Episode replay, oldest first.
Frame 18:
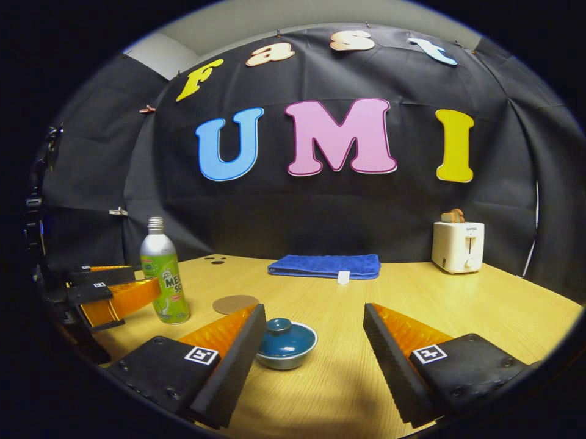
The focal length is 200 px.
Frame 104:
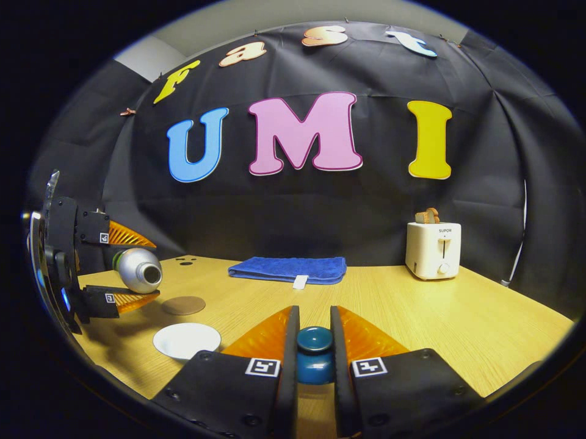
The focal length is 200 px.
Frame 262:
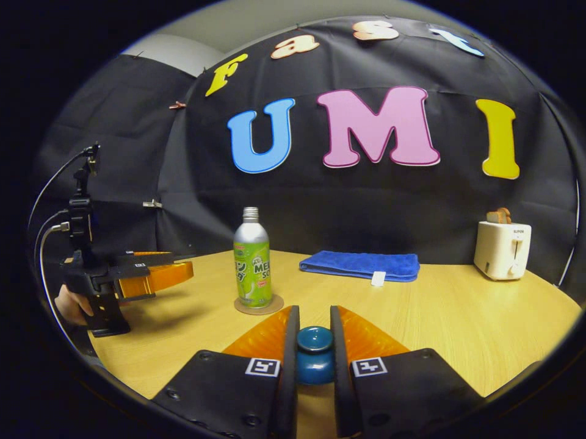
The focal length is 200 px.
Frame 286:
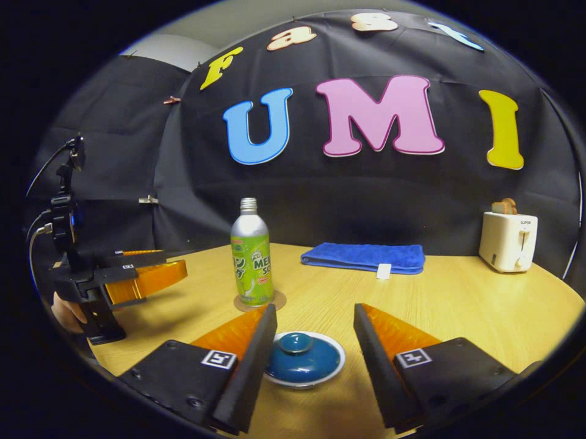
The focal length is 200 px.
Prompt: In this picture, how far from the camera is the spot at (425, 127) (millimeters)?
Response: 415 millimeters from the camera.

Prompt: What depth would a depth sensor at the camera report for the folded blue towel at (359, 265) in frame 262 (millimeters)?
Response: Estimated at 533 millimeters.

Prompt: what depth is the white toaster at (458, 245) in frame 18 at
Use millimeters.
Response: About 386 millimeters from the camera.

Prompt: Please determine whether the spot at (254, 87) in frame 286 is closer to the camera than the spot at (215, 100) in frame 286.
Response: Yes

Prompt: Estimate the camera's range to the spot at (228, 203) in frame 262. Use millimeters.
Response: That's 898 millimeters.

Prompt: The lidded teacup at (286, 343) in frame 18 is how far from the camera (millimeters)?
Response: 147 millimeters.

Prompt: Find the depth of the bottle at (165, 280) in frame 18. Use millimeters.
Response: Somewhere near 231 millimeters.

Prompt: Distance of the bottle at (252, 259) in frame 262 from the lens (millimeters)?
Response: Approximately 326 millimeters.

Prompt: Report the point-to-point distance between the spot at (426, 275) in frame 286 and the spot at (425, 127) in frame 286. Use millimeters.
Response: ~474 millimeters

